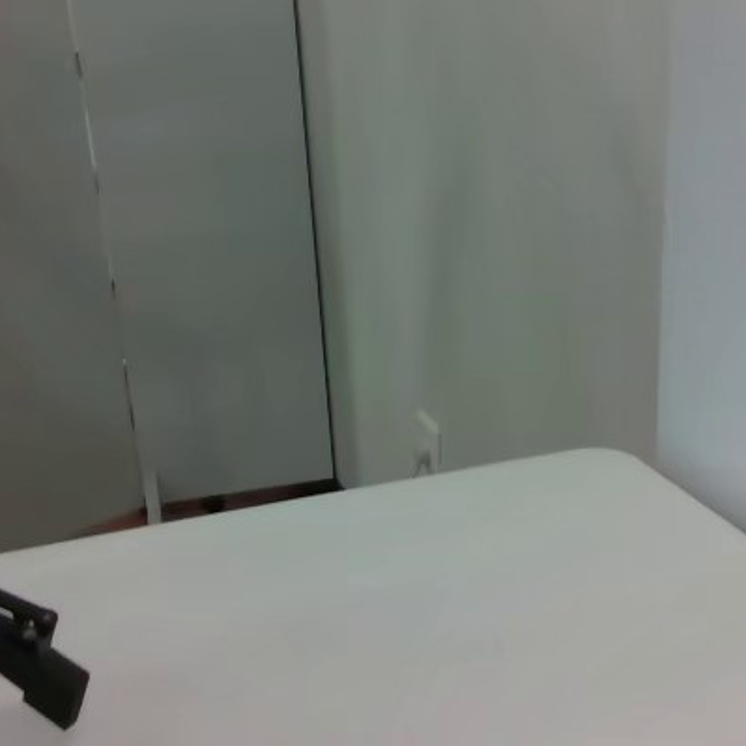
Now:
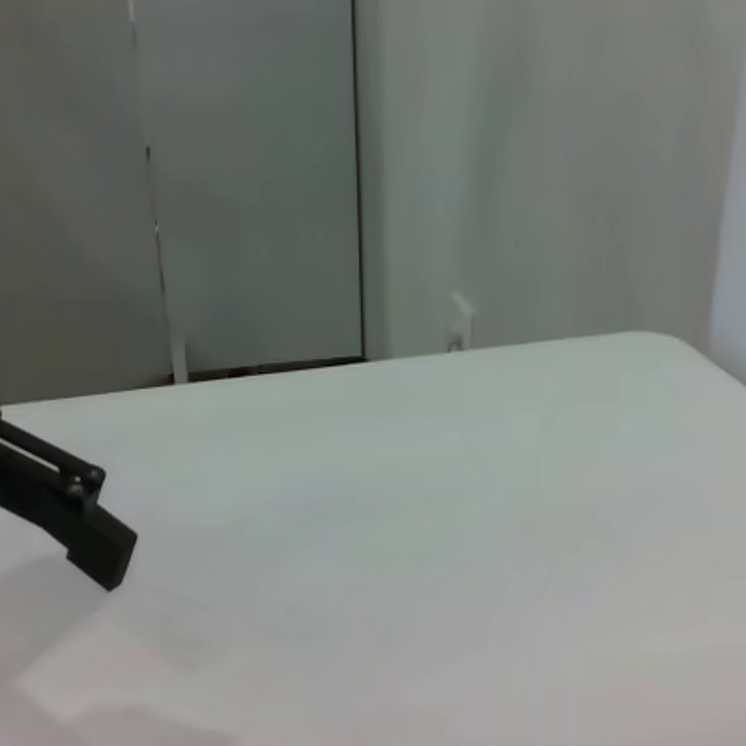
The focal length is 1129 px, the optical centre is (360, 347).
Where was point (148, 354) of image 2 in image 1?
[119, 489]
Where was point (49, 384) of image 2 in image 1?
[21, 525]
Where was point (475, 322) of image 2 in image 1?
[441, 439]
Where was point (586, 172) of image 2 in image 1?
[531, 292]
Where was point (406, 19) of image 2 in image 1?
[357, 154]
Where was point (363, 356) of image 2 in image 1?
[334, 478]
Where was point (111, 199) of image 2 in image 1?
[78, 337]
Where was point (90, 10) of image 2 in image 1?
[53, 158]
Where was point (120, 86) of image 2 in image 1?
[85, 229]
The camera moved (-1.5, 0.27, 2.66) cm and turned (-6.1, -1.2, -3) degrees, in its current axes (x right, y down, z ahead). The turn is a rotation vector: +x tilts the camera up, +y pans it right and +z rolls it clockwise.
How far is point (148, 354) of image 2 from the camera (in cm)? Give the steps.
In image 1: (119, 489)
Lens distortion: small
Without the rotation = (119, 489) rotated by (6.1, 1.2, 3) degrees = (141, 356)
Disparity in x = 141 - 148 = -7 px, too small to triangulate
Depth by eye ≈ 202.6 cm
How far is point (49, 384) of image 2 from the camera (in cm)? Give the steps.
In image 1: (21, 525)
Lens distortion: small
Without the rotation = (21, 525) rotated by (6.1, 1.2, 3) degrees = (44, 386)
Disparity in x = 44 - 49 = -5 px, too small to triangulate
Depth by eye ≈ 201.3 cm
